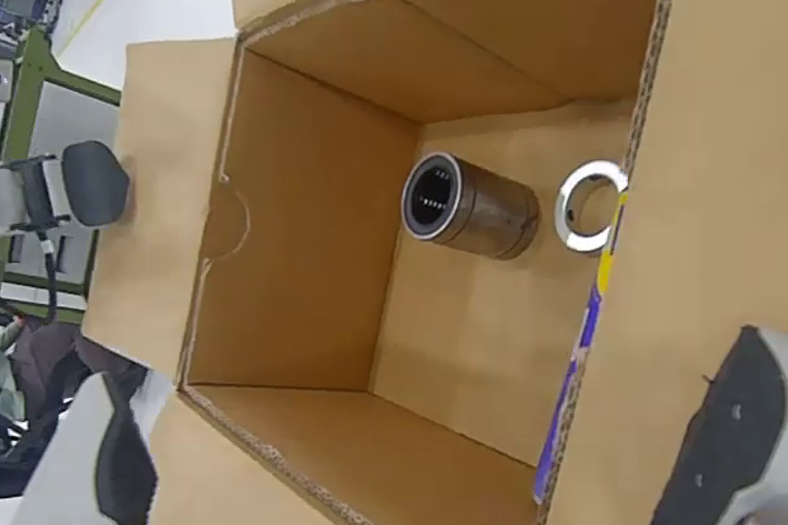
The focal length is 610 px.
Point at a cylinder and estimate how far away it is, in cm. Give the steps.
Pixel: (463, 206)
Opposite edges: (406, 185), (533, 237)
Size in pixels = √((533 - 406)² + (237 - 185)²) = 137 px
True size ≈ 8.3 cm
Depth = focal length × true size / size in pixels = 610 × 8.3 / 137 = 37.0 cm
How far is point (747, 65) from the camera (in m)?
0.146
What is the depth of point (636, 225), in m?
0.168
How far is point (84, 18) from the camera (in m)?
4.310
